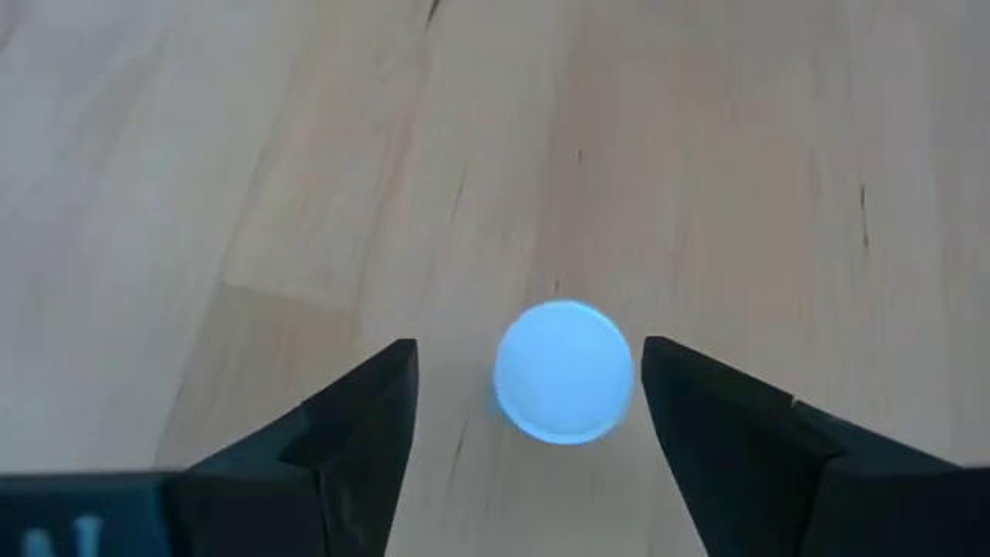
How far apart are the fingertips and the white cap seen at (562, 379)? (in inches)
0.6 inches
